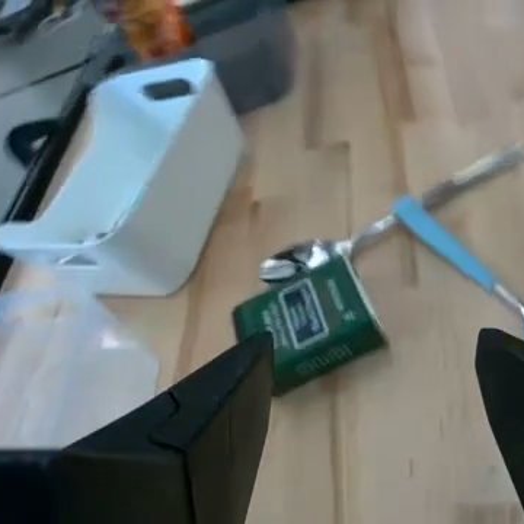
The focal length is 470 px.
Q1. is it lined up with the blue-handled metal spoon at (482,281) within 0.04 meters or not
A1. no

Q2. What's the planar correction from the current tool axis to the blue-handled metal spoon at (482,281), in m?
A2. 0.078 meters to the right, 0.049 meters down

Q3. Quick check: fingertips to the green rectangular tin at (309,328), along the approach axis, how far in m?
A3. 0.145 meters

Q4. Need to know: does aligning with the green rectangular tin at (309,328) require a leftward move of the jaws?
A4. yes

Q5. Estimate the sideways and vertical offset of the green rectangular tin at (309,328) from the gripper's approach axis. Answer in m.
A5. 0.024 meters to the left, 0.070 meters down

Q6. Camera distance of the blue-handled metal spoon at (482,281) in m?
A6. 0.279 meters

